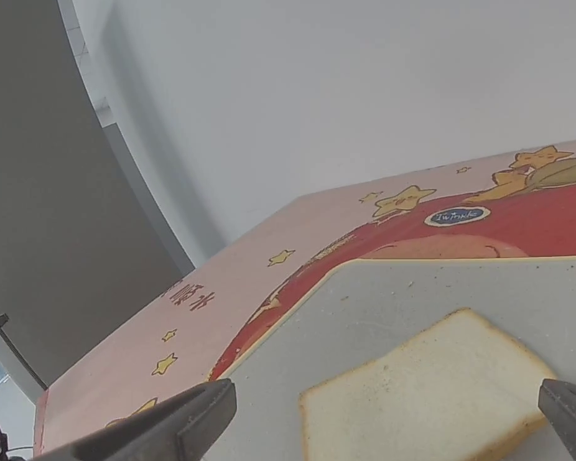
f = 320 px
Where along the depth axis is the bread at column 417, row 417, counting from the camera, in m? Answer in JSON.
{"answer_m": 0.119}

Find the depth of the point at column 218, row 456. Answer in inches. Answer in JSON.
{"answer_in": 6.3}

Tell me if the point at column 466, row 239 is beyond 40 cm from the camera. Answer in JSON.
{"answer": false}

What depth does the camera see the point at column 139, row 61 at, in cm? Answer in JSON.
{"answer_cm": 93.2}

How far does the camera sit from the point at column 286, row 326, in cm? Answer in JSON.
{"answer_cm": 24.7}

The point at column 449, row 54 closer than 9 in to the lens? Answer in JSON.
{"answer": false}

